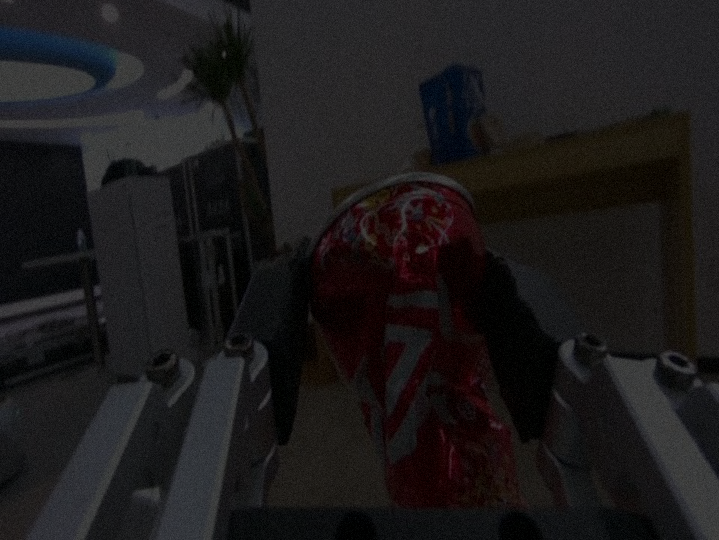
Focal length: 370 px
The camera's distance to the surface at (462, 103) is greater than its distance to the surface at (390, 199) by 4.8 ft.
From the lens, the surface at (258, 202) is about 10.8 ft away.
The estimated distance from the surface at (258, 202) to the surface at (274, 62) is 3.3 ft.
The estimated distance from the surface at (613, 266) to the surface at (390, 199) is 6.4 ft.
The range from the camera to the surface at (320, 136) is 8.1 ft.
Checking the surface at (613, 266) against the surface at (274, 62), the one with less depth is the surface at (613, 266).
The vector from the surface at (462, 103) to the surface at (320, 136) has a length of 3.8 ft.
